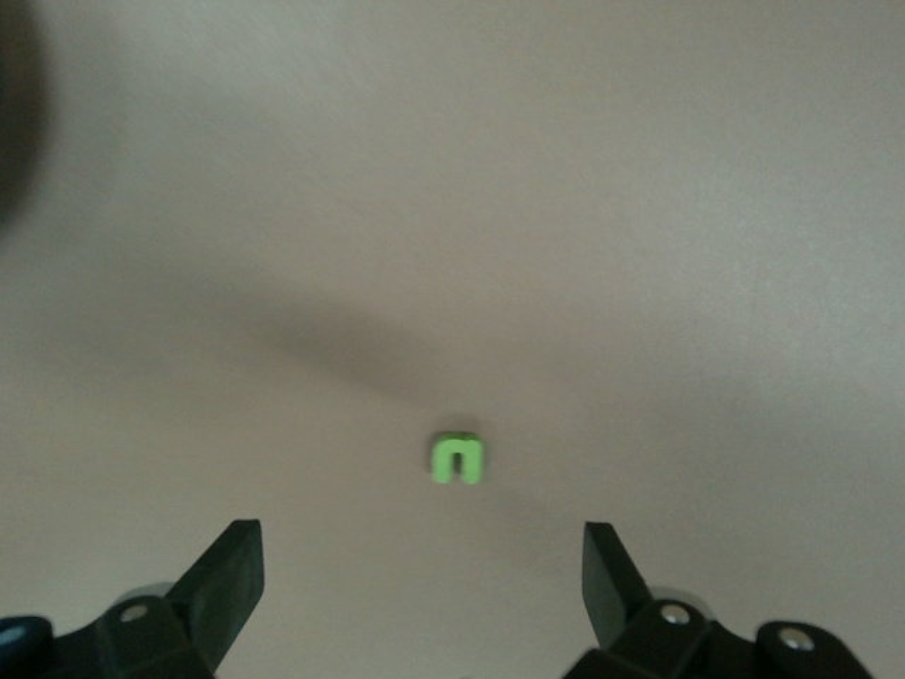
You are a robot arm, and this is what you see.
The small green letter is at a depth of 268 millimetres.
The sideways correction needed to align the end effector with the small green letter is 13 millimetres right.
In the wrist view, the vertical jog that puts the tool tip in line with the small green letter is 5 millimetres up.
